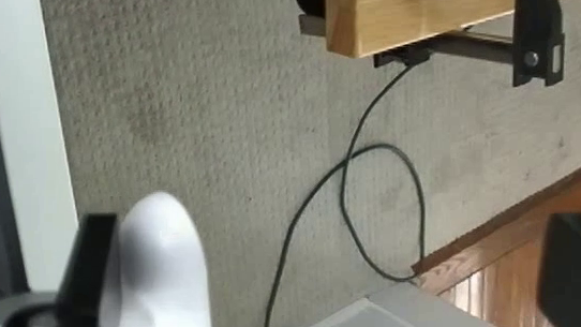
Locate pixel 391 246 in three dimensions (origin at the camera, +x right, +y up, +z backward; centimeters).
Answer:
(22.1, -18.5, -181.1)

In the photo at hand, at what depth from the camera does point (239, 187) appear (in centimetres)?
146.0

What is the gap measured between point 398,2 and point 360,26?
0.106ft

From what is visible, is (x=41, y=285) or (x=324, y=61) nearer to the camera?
(x=41, y=285)

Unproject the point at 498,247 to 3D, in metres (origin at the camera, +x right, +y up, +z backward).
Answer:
(0.516, -0.211, -2.075)

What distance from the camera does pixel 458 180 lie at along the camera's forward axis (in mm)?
1903

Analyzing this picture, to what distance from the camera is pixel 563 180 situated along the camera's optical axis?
7.235ft

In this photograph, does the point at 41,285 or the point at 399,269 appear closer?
the point at 41,285

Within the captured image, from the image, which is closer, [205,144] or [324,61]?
[205,144]

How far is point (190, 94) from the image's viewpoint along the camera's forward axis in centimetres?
132.6

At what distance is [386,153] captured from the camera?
5.585ft

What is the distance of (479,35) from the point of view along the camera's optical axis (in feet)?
1.88

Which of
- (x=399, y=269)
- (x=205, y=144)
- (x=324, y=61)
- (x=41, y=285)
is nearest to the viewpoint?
(x=41, y=285)

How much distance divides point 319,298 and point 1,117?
1427 millimetres

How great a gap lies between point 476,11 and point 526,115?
149.1 cm

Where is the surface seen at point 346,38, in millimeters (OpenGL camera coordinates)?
(35, 82, -521)

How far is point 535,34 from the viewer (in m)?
0.53

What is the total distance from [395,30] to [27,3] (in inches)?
11.02

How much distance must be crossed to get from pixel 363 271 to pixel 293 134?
42.9 cm

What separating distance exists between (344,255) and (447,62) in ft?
1.54

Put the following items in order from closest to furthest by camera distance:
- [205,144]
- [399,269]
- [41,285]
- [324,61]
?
[41,285]
[205,144]
[324,61]
[399,269]

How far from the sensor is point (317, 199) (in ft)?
5.26

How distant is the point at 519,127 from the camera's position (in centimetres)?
199.9
